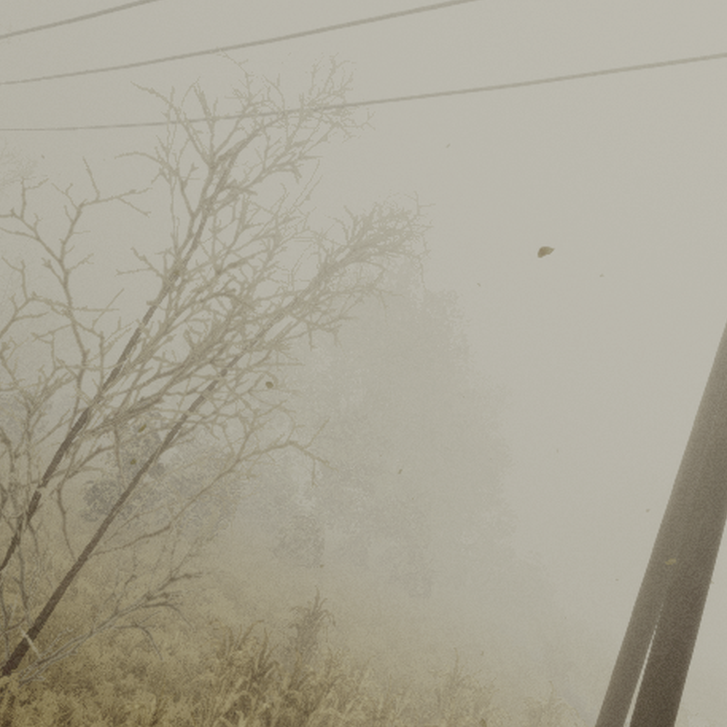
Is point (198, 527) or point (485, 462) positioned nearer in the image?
point (198, 527)

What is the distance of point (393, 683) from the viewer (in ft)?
39.4

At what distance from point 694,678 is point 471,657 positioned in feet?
64.5

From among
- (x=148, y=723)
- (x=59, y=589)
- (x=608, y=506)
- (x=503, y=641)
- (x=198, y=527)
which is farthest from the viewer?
(x=608, y=506)

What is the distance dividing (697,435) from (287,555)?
19.8 metres

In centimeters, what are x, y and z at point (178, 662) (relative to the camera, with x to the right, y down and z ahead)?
(-351, 567, 901)

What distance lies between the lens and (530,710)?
1194cm

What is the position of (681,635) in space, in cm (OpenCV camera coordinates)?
(246, 214, 410)

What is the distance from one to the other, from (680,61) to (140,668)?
1288cm

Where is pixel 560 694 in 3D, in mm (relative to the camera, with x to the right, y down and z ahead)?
(7411, 12690, 19460)

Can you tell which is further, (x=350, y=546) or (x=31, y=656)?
(x=350, y=546)

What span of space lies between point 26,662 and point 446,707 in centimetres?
823

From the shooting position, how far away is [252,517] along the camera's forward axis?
1111 inches

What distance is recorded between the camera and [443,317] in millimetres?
30539

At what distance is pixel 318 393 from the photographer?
3112 cm

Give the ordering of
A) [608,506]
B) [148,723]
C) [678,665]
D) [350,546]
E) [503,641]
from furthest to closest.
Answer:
1. [608,506]
2. [350,546]
3. [503,641]
4. [148,723]
5. [678,665]

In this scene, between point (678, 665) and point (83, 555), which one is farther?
point (83, 555)

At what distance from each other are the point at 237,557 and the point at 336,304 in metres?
16.2

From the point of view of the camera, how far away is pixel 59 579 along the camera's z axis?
10363 mm

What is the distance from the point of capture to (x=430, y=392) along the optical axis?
33.2 metres
